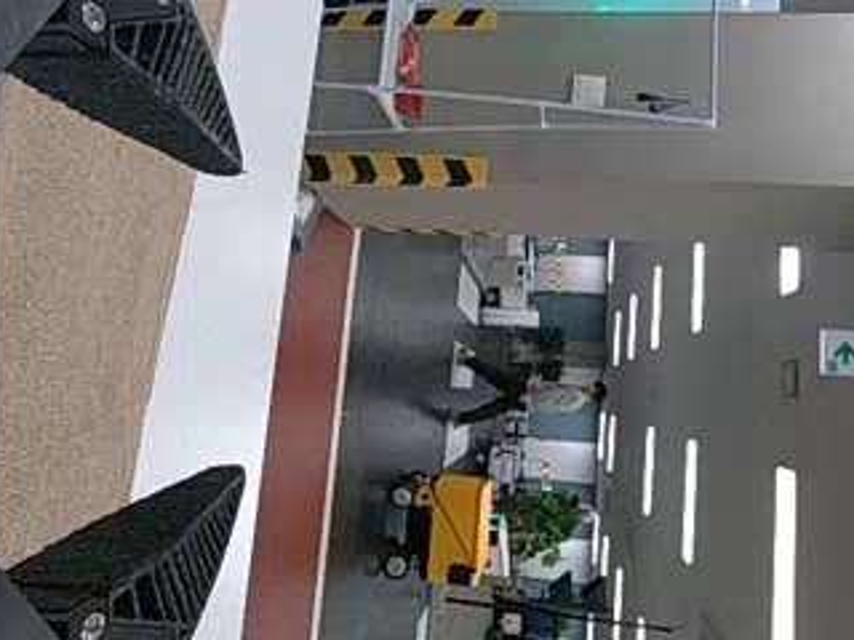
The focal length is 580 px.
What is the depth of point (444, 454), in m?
6.67
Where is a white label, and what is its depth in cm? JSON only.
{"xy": [847, 345], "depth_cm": 281.5}
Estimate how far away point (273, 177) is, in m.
0.55
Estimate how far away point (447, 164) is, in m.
2.24
